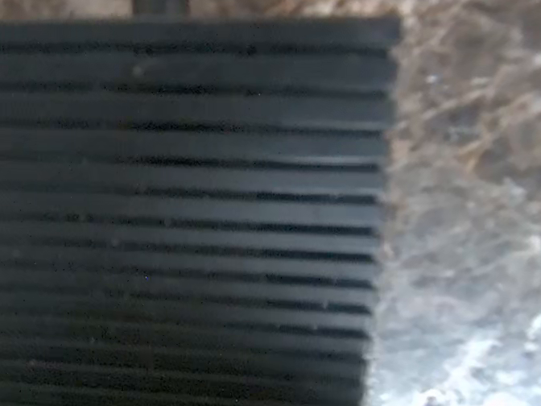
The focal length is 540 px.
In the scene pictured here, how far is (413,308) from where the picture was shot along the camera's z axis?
0.102 m

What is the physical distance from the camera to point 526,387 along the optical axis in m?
0.106

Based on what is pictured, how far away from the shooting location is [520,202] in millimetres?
102

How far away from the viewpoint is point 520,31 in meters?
0.099

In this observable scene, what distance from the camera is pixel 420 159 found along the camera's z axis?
0.325 feet

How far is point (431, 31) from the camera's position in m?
0.097

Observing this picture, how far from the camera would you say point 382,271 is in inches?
3.94

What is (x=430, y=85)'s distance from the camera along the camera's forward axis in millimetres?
98

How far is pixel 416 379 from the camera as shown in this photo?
4.06 inches
